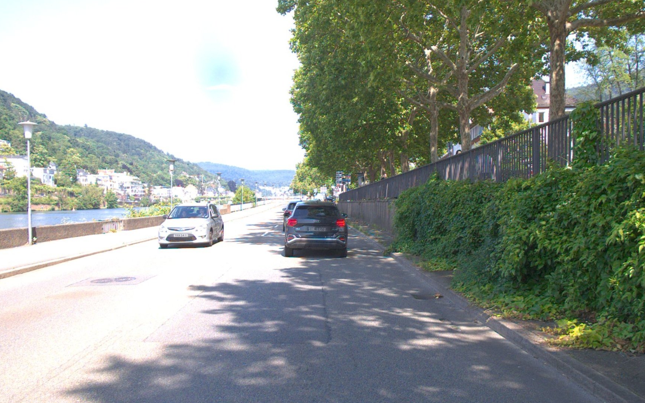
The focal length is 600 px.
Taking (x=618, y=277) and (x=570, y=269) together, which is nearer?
(x=618, y=277)

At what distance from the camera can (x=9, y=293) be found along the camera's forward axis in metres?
11.0

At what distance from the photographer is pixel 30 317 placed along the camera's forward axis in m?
8.22

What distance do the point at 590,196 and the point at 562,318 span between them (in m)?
1.46

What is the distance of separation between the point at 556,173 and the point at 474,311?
7.19 ft

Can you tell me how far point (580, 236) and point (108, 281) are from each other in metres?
9.08

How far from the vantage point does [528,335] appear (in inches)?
257

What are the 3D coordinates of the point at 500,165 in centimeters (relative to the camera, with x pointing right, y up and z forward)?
(351, 68, 1183)

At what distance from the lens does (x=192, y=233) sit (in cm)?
2064

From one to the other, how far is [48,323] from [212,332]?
2.29 m

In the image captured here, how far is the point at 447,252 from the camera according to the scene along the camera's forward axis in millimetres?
14180

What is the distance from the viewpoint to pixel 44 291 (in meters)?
11.0

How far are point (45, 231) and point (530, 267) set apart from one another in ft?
61.8

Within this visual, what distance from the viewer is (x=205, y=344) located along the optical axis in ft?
21.2

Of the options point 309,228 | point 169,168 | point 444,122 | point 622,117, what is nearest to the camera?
point 622,117

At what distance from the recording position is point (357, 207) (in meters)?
47.2

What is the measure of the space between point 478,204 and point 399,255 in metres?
5.44

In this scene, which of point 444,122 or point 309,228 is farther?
point 444,122

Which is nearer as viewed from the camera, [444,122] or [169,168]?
[169,168]

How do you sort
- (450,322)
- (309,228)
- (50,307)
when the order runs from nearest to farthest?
(450,322) < (50,307) < (309,228)

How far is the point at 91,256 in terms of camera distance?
59.5ft

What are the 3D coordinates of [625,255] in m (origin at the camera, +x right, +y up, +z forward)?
(3.16, -0.54, 6.22)

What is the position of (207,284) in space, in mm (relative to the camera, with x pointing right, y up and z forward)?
(-2135, -1473, 11156)
